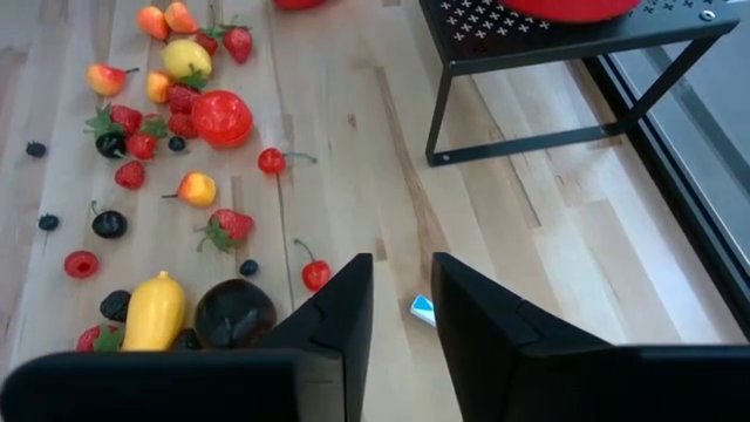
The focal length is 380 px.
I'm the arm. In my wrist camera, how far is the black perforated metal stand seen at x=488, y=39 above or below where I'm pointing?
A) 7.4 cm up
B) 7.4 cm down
A) 7.4 cm up
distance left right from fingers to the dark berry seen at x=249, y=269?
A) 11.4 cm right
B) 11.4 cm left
B) 11.4 cm left
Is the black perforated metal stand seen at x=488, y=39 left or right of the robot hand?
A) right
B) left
A) right
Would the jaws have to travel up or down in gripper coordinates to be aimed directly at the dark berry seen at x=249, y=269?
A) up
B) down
B) down
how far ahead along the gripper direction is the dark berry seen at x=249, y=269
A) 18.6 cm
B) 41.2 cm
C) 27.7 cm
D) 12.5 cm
A) 18.6 cm
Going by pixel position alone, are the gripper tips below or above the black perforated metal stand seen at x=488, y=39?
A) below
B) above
A) below
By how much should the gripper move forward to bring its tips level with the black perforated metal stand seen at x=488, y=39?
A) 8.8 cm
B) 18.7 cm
B) 18.7 cm
